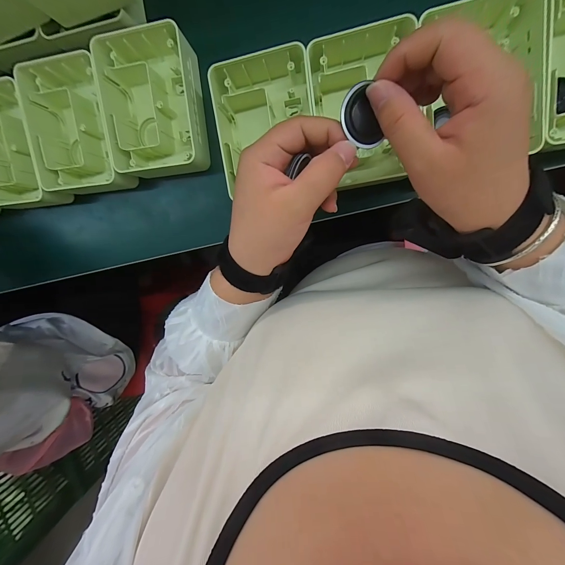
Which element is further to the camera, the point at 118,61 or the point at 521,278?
the point at 118,61

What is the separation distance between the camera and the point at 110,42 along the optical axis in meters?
0.299

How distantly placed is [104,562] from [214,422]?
0.088 meters

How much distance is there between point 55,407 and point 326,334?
0.545 metres

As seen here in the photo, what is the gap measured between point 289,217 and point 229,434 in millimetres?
153

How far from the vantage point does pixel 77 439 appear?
57.6 centimetres

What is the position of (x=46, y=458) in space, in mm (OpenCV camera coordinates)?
(-490, 367, 563)

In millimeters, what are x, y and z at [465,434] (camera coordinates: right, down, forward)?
(103, 86, 153)

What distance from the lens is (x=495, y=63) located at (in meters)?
0.135

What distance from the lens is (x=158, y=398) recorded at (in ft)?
0.864

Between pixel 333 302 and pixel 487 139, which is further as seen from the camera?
pixel 333 302

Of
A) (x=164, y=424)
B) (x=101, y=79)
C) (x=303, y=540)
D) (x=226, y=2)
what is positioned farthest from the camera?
(x=226, y=2)

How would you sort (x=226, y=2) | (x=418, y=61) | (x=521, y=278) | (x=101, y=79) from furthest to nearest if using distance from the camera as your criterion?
(x=226, y=2) > (x=101, y=79) > (x=521, y=278) > (x=418, y=61)

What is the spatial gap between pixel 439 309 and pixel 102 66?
0.431 m

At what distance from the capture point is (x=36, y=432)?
1.715ft

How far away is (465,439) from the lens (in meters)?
0.151

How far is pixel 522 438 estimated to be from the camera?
0.144 metres

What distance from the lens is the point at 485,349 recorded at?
0.184 meters

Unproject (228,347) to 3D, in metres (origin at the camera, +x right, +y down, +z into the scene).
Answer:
(-0.055, 0.066, 0.277)

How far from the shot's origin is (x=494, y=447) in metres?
0.146

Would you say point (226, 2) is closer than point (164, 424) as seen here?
No

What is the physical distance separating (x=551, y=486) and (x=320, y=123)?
236 millimetres

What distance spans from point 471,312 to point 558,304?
65 mm
